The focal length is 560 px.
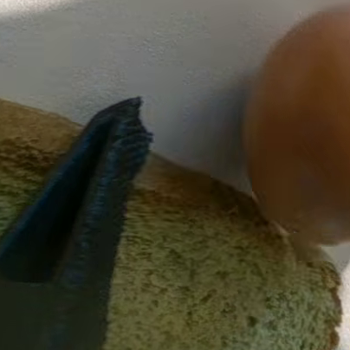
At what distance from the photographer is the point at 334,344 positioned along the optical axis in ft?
0.527

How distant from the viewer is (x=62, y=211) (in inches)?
3.61

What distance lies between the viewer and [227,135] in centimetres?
13.1

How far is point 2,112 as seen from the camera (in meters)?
0.108

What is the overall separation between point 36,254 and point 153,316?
0.181ft

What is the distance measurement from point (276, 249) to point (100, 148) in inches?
2.29

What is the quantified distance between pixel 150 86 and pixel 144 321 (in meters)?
0.055

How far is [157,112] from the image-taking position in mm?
122

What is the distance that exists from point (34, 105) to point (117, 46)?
2.0 centimetres

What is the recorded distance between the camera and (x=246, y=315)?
143 millimetres

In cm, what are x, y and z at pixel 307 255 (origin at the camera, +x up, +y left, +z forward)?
(-2.2, -3.6, 14.7)

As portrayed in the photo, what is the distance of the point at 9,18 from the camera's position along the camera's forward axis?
0.336 ft

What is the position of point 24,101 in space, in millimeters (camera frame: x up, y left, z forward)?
(14, 28, 110)

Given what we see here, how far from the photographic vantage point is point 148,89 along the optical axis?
0.388ft

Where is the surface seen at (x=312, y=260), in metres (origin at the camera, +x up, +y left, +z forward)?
(-0.023, -0.037, 0.149)

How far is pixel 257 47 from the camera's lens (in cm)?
12.2
